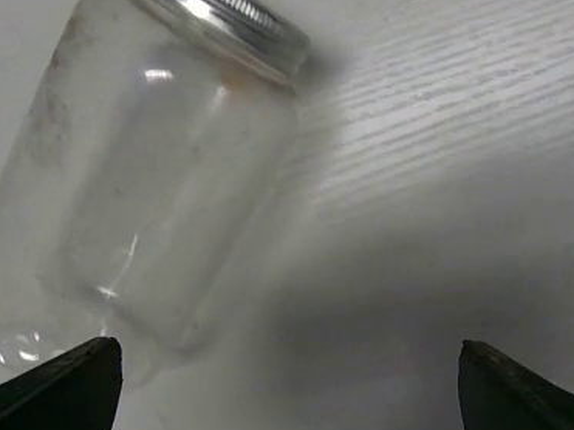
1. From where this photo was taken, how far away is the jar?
227 mm
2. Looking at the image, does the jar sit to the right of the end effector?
no
